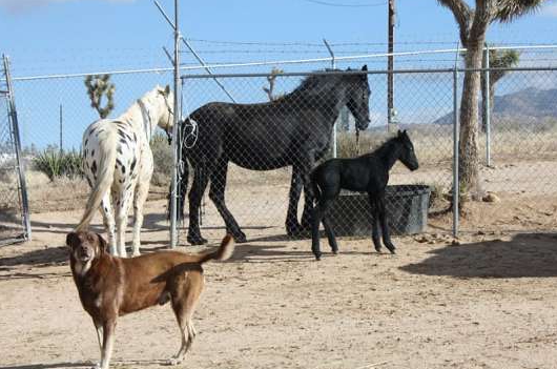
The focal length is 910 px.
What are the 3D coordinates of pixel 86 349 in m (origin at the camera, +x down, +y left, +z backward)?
(1.35, 1.56, -7.42)

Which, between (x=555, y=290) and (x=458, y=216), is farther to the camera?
(x=458, y=216)

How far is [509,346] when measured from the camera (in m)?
6.62

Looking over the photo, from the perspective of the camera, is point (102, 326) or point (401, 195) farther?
point (401, 195)

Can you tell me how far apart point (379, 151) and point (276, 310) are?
11.3 feet

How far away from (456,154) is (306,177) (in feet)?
6.71

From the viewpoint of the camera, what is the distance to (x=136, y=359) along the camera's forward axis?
22.7ft

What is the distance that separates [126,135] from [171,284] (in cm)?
454

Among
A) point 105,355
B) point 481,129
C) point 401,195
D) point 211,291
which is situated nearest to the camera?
point 105,355

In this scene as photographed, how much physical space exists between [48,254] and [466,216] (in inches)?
234

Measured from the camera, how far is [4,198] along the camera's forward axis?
59.4 ft

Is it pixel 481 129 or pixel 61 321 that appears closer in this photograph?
pixel 61 321

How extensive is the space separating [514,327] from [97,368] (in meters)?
3.29

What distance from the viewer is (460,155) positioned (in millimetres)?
14081

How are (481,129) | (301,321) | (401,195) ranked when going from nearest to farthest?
(301,321) < (401,195) < (481,129)

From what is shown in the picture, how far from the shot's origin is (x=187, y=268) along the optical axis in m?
6.64

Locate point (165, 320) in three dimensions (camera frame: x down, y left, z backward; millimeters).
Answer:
(1249, 1041, -8388)

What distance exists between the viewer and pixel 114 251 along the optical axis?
1058cm

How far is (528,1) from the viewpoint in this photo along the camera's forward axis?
1490 centimetres

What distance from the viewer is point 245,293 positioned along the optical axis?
31.3 feet

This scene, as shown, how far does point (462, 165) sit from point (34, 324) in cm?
762

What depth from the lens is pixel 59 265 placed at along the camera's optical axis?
11.7m

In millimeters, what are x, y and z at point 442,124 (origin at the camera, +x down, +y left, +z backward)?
(-1141, -3132, -17321)
